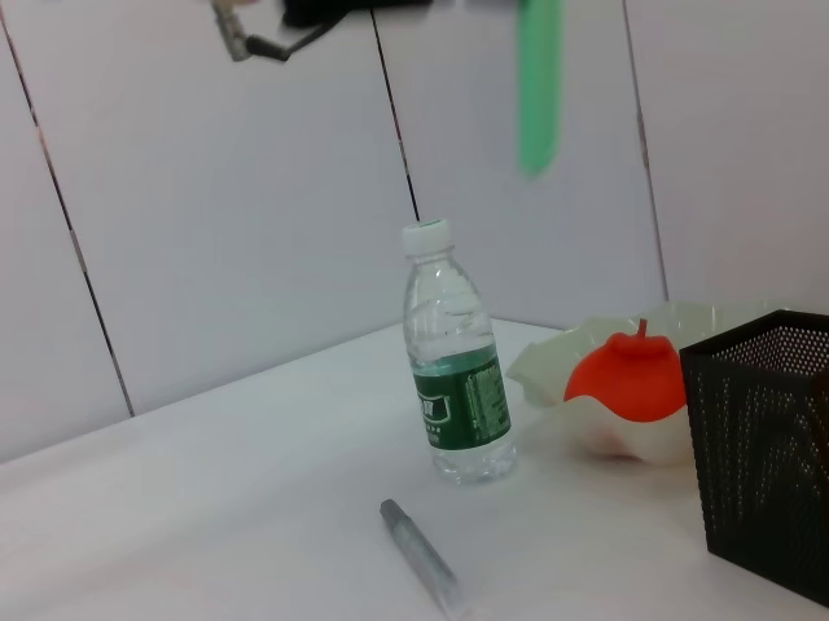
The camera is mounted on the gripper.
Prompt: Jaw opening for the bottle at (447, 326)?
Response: About 5.8 centimeters, judging by the image.

